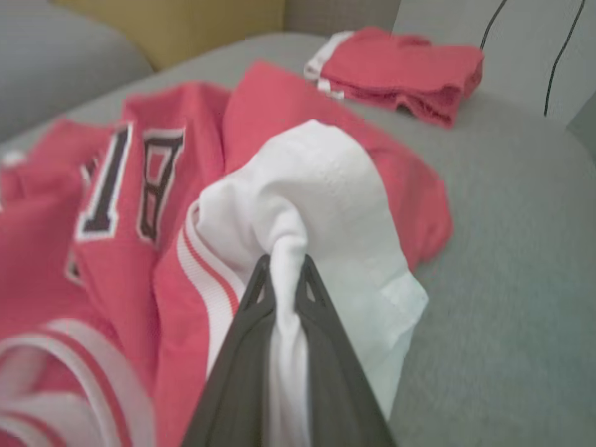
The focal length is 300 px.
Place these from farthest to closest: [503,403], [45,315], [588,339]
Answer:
[588,339] → [503,403] → [45,315]

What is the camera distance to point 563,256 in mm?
241

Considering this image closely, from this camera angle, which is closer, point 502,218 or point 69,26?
point 502,218

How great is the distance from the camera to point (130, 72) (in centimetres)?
50.7

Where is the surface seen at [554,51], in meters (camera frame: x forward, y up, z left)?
(0.689, 0.388, -0.576)

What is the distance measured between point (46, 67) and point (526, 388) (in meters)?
0.613

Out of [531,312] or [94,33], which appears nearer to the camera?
[531,312]

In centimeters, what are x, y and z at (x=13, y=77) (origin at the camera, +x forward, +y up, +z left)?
(36.9, 19.1, 37.0)

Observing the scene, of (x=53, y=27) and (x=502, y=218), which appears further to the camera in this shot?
(x=53, y=27)

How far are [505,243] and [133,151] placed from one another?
25.6 centimetres

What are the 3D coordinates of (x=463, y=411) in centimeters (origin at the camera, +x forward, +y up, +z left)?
(14.3, -9.2, -8.0)

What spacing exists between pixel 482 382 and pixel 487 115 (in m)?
0.355

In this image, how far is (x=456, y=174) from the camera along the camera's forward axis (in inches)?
11.02

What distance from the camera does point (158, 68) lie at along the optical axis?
1.802 ft

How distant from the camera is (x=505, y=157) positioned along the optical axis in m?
0.325

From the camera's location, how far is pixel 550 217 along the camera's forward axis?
10.68 inches

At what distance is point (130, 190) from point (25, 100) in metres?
0.402

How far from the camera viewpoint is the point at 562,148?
1.219ft

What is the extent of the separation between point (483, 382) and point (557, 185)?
25.8 cm

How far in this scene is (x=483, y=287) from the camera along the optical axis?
0.199 metres

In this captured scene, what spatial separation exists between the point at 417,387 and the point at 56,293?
0.179 m

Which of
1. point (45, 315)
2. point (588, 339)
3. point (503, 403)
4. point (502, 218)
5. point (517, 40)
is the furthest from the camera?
point (517, 40)

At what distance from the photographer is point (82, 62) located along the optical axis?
439mm
